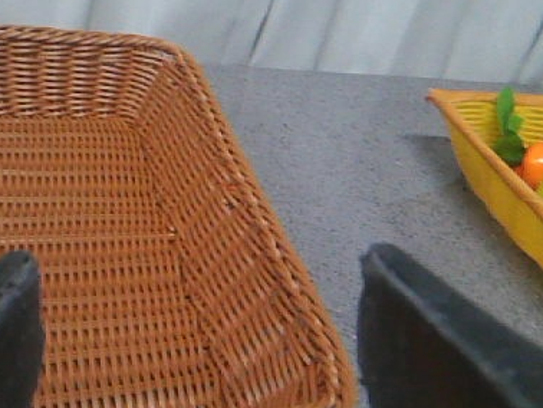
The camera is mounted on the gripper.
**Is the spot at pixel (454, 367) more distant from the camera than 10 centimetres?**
No

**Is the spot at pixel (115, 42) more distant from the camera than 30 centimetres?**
Yes

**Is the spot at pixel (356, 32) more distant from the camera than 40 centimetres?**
Yes

